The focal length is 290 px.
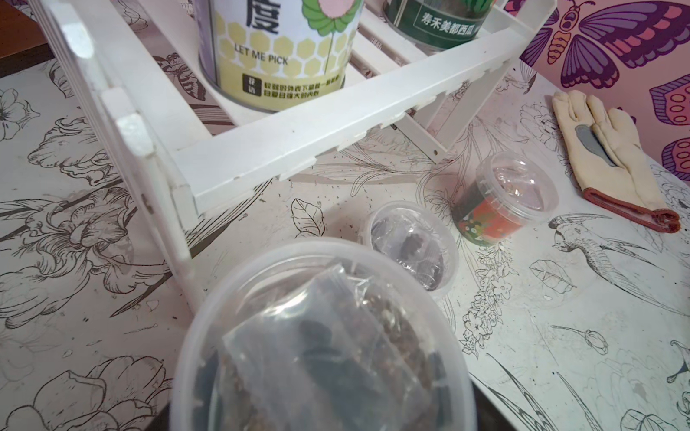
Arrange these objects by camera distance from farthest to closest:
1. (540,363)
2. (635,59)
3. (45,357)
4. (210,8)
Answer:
1. (635,59)
2. (540,363)
3. (45,357)
4. (210,8)

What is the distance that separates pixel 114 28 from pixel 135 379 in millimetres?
183

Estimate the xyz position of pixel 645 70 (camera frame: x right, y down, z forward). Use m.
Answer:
(0.493, -0.225, 0.491)

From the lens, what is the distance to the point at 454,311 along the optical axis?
0.256 m

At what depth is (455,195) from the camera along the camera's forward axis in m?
0.327

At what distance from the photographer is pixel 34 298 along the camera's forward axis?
18.0 centimetres

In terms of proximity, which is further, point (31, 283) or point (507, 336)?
point (507, 336)

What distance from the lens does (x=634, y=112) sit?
0.523 meters

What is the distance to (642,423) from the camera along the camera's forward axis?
0.252m

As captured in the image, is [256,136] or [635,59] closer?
[256,136]

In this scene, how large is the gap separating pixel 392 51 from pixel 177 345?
22.9 cm

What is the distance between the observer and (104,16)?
0.135 meters

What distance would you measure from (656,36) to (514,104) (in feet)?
0.783

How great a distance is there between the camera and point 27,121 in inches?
9.31

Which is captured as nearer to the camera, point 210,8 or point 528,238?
point 210,8

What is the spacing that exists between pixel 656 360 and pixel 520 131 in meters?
0.281

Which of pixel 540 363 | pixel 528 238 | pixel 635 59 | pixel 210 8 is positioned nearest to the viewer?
pixel 210 8

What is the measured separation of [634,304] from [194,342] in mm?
415

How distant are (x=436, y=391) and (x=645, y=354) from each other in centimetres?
34.3

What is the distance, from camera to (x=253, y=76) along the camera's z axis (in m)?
0.116

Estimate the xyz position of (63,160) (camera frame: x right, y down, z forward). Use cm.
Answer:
(-23.2, -4.3, 22.8)

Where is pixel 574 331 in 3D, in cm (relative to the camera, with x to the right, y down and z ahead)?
(20.8, 9.8, 27.9)

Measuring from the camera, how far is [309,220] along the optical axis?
262 mm
